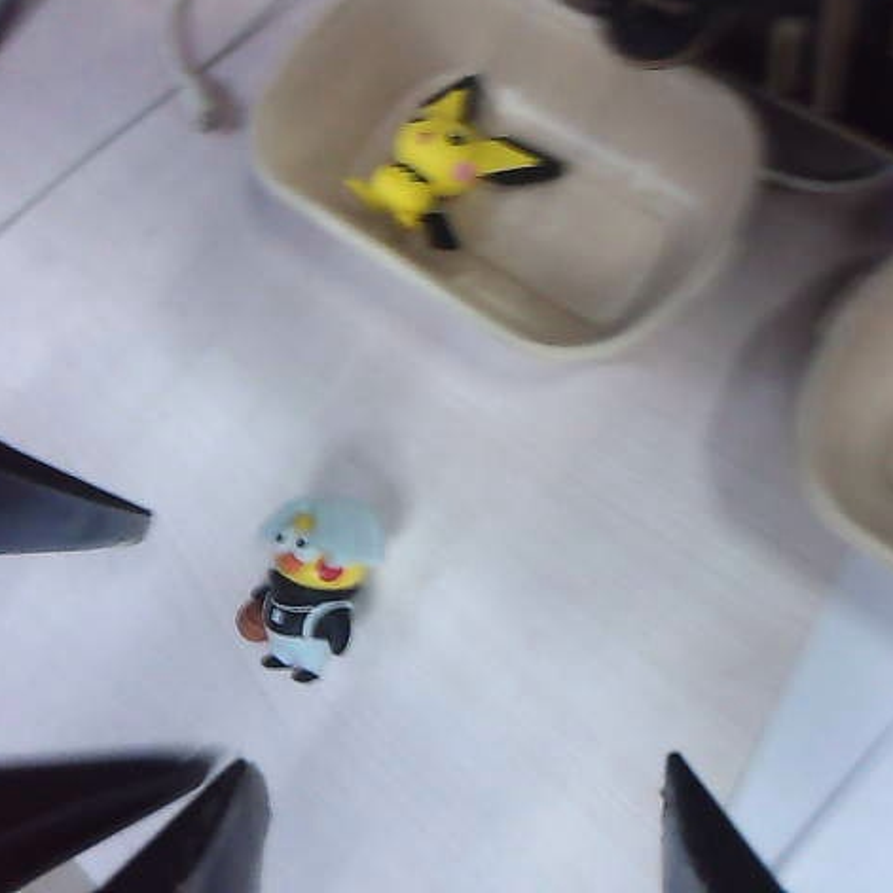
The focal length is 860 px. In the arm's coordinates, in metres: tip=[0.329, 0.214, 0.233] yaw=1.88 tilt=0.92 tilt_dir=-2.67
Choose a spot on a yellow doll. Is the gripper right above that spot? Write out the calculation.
Yellow doll: at (438, 167)
Where the gripper would land: (653, 765)
Offset right in the image: about -0.079 m
Offset up in the image: about 0.223 m
Image right, in the arm's axes = (cos(yaw), sin(yaw)) = (cos(1.88), sin(1.88)) = (-0.304, 0.953)
Image up, in the arm's axes = (-sin(yaw), cos(yaw)) = (-0.953, -0.304)
Move = offset right * image right + offset up * image up = -0.079 * (-0.304, 0.953) + 0.223 * (-0.953, -0.304) = (-0.189, -0.143) m
New position = tip + move = (0.329, 0.214) + (-0.189, -0.143) = (0.140, 0.071) m
Distance to move = sqrt((-0.189)^2 + (-0.143)^2) = 0.237 m
Lined up (within 0.02 m)? 0.237 >= 0.02, so no
